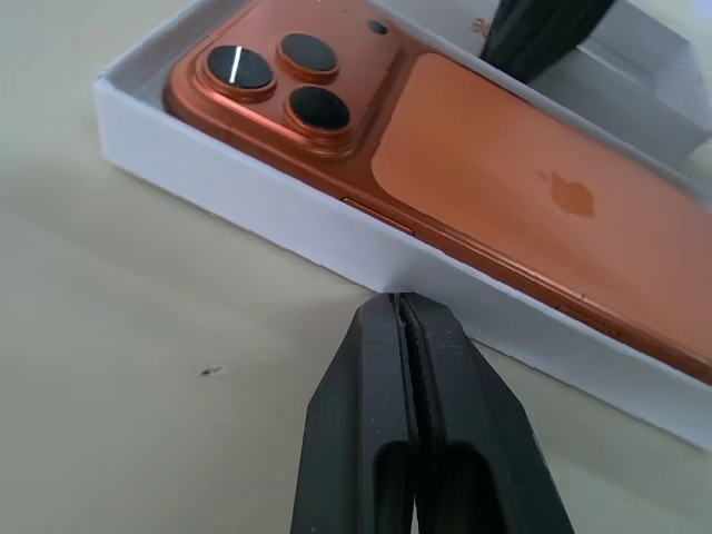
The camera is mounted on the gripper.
How far is the surface at (551,272) located from the surface at (409,334)? A rough figure will do.
0.04m
how far the surface at (402,152) from the surface at (165,122)
A. 0.05m
B. 0.03m
A.
Out of the surface at (572,399) and the surface at (409,334), which is closer in?
A. the surface at (572,399)
B. the surface at (409,334)
B.
Measure the straight-line distance from the surface at (573,476) to the surface at (236,254).
A. 0.04m
B. 0.09m
B.
what is distance of the surface at (402,152) to the camera
A. 0.10m
B. 0.05m
A.
